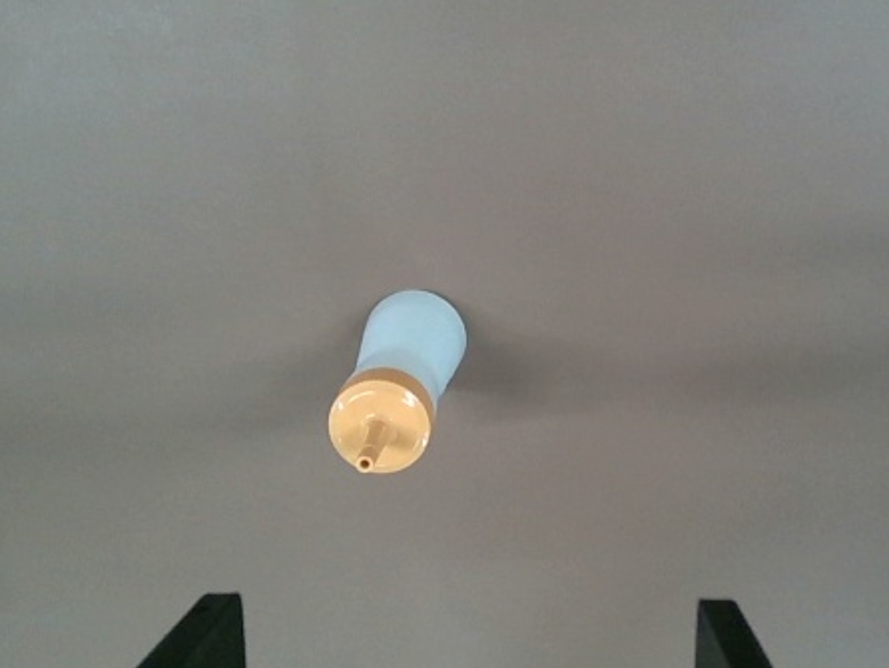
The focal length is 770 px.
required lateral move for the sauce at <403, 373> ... Left
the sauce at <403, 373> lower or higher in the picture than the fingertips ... Higher
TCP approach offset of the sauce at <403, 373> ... 24.4 cm
